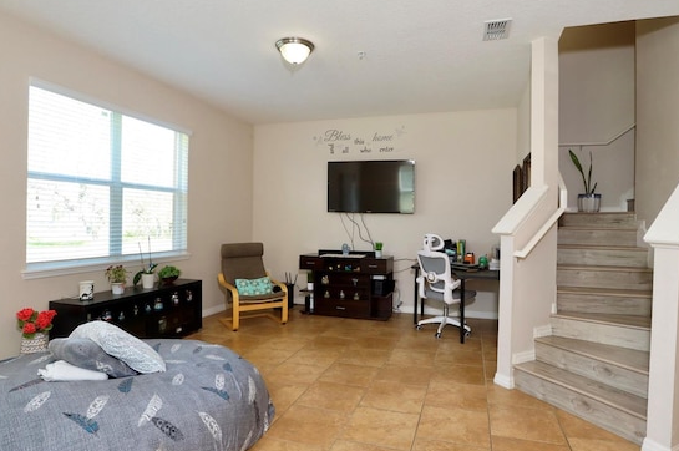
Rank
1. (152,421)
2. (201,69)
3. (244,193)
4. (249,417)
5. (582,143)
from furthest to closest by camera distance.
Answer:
(244,193) → (582,143) → (201,69) → (249,417) → (152,421)

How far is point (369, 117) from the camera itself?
17.2 feet

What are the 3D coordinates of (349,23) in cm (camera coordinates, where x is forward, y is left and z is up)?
(277, -8, 147)

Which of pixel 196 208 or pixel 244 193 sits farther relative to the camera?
pixel 244 193

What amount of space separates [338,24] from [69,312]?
2.99 metres

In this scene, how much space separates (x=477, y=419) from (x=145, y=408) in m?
1.86

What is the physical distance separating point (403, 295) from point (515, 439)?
305 cm

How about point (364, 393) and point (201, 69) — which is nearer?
point (364, 393)

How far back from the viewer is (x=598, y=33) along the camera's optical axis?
4.42 metres

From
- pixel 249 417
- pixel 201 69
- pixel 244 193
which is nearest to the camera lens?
pixel 249 417

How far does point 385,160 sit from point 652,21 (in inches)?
119

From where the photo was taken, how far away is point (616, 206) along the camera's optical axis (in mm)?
4363

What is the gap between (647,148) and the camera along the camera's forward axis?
136 inches

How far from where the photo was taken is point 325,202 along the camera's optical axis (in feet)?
18.0

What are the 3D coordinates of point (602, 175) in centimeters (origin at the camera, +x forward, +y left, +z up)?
(443, -315, 61)

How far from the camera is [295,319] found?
4.84m

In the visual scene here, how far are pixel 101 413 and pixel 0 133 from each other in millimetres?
2344

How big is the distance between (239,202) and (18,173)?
278 centimetres

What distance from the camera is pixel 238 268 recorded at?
16.2 ft

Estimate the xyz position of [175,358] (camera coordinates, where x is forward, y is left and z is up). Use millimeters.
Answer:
(2259, 947, -767)

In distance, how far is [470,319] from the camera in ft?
15.5

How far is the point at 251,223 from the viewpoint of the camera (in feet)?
19.1

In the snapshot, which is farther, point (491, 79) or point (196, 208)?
point (196, 208)
